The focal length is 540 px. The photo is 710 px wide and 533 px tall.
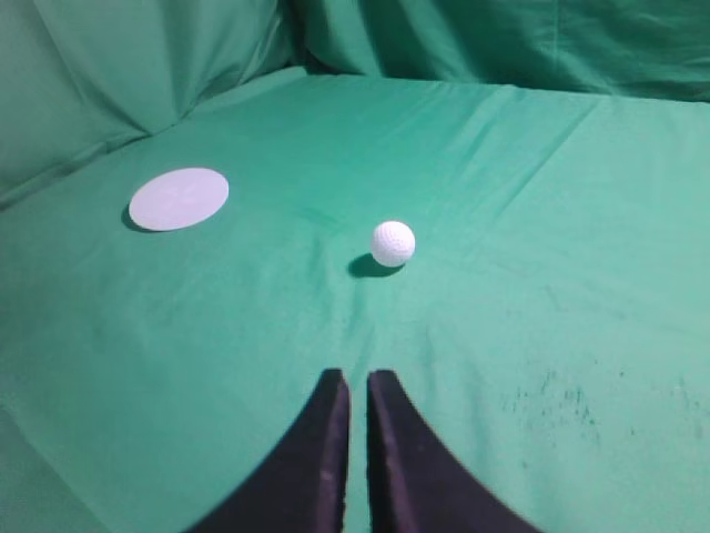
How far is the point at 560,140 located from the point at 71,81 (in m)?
0.668

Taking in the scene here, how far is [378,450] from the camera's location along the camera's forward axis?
0.090m

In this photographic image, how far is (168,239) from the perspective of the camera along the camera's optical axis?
2.035ft

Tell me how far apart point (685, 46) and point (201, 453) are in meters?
0.630

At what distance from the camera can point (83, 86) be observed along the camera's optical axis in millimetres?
797

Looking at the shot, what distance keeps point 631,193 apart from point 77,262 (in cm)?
58.5

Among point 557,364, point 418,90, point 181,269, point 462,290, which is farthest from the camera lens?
point 418,90

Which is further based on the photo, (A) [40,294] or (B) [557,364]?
(A) [40,294]

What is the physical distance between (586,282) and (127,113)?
72.2cm

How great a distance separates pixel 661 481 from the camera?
29.5cm

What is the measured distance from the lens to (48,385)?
0.461m

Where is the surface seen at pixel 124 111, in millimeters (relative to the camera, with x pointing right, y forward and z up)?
(-359, 847, 208)

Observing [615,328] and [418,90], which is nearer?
[615,328]

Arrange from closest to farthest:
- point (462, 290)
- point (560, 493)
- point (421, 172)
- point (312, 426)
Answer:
1. point (312, 426)
2. point (560, 493)
3. point (462, 290)
4. point (421, 172)

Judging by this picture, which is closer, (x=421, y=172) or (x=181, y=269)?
(x=181, y=269)

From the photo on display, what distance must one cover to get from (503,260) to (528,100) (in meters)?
0.312

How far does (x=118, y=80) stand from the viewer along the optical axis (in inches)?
32.35

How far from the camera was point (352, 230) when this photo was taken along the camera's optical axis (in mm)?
553

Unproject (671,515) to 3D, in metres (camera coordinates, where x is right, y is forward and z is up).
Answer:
(0.161, 0.281, -0.138)

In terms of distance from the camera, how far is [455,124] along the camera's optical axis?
0.688m

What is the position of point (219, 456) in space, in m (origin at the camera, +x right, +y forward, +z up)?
(-0.093, 0.367, -0.141)

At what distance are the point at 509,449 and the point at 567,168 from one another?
325 mm

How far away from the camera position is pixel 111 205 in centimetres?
72.0
